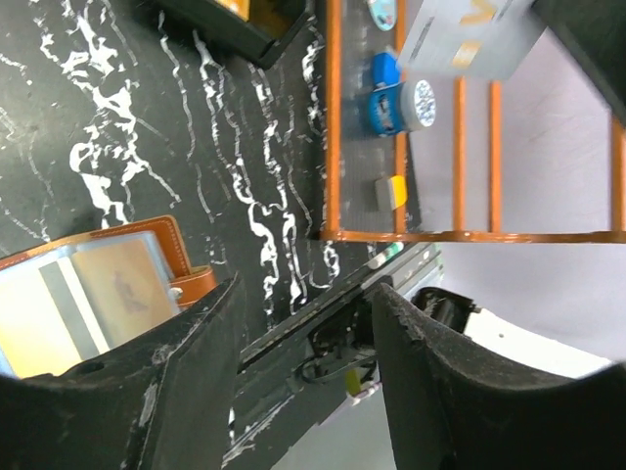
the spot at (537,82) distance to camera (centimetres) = 61.4
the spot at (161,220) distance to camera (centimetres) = 28.2
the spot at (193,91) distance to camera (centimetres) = 36.9
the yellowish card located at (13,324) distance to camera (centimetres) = 25.2
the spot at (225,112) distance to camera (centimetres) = 39.8
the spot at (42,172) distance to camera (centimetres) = 27.5
